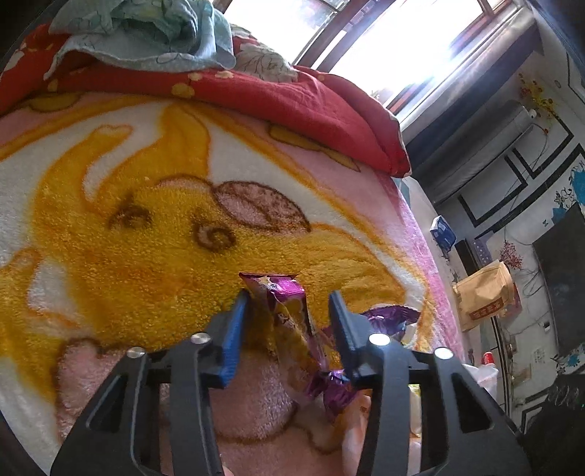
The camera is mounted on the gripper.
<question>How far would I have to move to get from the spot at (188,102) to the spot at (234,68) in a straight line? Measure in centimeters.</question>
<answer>That's roughly 11 cm.</answer>
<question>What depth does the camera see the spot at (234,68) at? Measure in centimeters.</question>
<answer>About 24 cm.</answer>
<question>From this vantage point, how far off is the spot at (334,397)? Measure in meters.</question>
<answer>It's roughly 0.09 m from the lens.</answer>
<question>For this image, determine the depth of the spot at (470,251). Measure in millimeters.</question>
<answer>Looks like 1480 mm.</answer>
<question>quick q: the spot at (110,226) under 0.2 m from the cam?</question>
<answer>yes</answer>
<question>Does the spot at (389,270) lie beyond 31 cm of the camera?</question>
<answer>no</answer>
